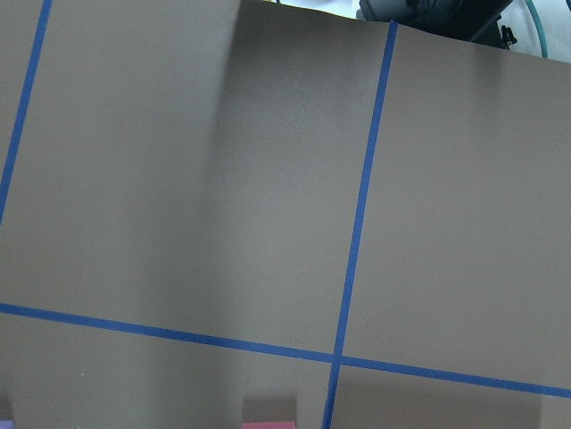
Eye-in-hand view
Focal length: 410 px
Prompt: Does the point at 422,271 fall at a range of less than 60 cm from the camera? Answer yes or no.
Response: yes

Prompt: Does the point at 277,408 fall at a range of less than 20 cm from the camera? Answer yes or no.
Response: no

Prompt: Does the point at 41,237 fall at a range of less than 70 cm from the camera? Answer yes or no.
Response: yes

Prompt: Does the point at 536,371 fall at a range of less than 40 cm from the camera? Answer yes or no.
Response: no

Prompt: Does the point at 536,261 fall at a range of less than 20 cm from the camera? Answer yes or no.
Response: no

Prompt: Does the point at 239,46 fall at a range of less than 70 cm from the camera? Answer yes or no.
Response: yes

